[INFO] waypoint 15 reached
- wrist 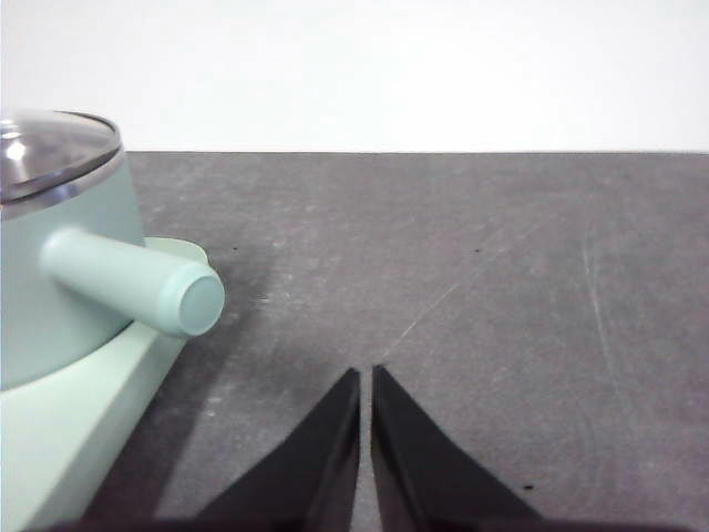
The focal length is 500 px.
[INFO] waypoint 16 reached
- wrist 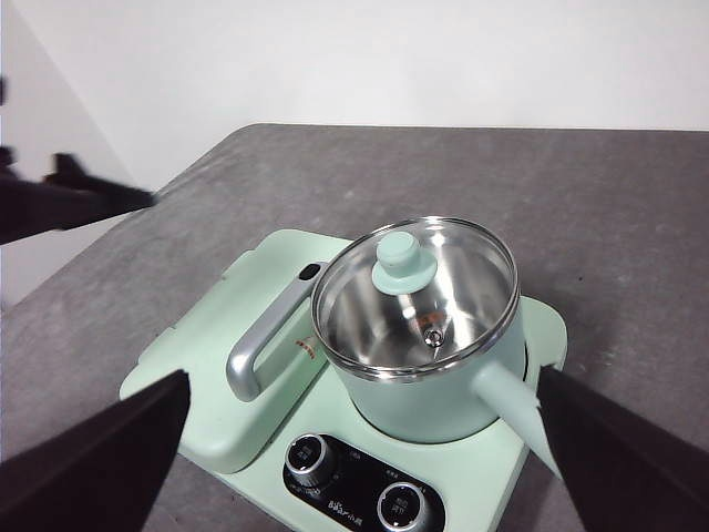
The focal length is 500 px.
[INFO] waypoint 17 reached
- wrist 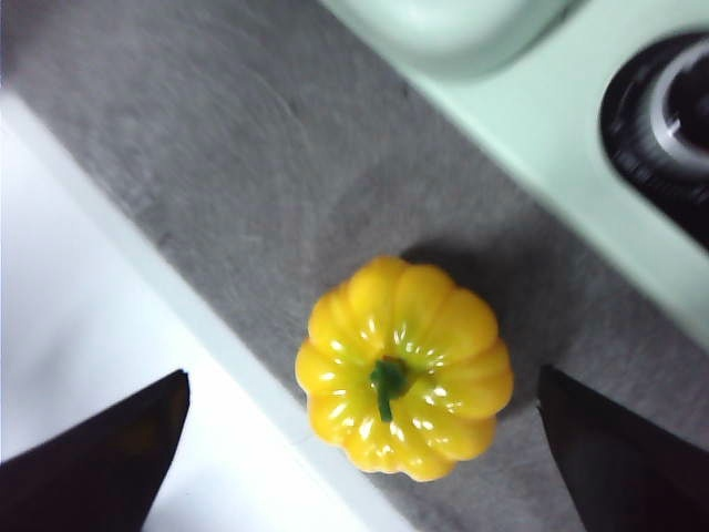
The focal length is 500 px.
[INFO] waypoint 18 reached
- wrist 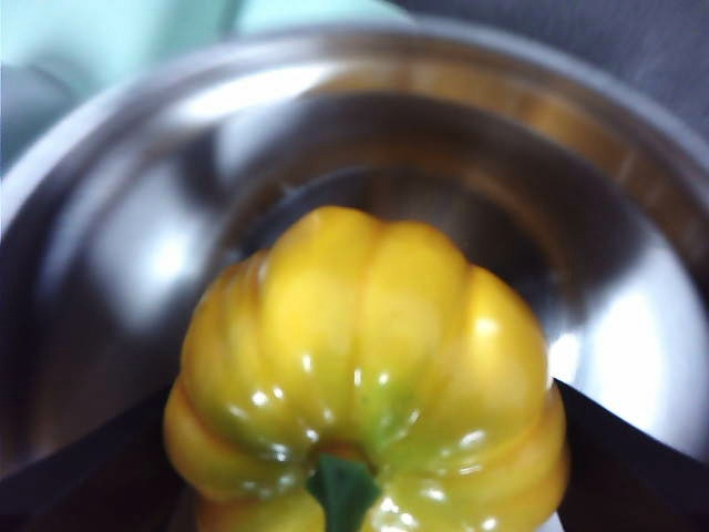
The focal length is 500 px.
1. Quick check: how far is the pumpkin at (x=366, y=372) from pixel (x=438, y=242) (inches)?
1.3 inches
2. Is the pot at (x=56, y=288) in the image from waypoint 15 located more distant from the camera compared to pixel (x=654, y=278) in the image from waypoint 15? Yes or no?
No
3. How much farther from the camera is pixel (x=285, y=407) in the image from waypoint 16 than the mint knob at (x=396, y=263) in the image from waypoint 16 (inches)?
3.0 inches
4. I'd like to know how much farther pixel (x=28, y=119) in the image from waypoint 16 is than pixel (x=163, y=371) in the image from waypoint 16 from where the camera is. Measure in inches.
34.4 inches
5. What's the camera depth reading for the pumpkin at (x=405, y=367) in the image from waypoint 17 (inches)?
7.0 inches
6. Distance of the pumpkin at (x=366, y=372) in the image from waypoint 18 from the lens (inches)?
2.9 inches
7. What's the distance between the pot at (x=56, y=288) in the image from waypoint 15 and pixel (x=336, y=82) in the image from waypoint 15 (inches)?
20.4 inches
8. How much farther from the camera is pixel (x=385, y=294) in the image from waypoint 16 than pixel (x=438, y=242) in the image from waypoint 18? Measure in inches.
11.8 inches
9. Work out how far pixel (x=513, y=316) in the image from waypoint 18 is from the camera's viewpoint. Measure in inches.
3.5 inches
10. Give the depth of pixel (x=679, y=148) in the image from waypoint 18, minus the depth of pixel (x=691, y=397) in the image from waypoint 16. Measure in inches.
-11.1 inches
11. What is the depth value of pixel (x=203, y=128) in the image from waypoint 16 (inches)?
47.6 inches
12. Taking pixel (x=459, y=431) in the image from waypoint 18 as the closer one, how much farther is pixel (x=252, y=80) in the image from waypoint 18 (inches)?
1.6 inches
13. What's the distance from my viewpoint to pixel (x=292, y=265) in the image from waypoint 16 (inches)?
20.5 inches
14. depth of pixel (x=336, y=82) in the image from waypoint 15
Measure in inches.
26.4 inches
